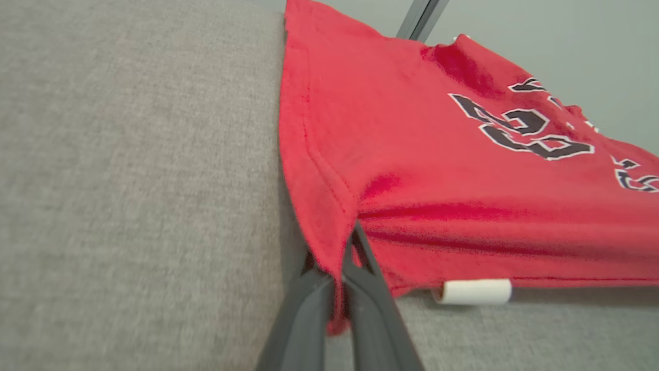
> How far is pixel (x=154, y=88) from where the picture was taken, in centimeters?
The photo places pixel (x=154, y=88) at a depth of 15.2 cm.
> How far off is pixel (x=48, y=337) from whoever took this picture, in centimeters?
Pixel (x=48, y=337) sits 7.9 cm from the camera.
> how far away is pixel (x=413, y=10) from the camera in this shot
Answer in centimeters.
The depth of pixel (x=413, y=10) is 60.1 cm.
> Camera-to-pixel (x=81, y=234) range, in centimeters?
Pixel (x=81, y=234) is at a depth of 9.8 cm.
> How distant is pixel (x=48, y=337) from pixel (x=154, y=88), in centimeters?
A straight line from pixel (x=154, y=88) to pixel (x=48, y=337) would be 11.1 cm long.
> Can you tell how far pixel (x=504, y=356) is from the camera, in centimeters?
Pixel (x=504, y=356) sits 11.8 cm from the camera.
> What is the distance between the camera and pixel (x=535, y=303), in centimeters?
The range from the camera to pixel (x=535, y=303) is 14.1 cm.
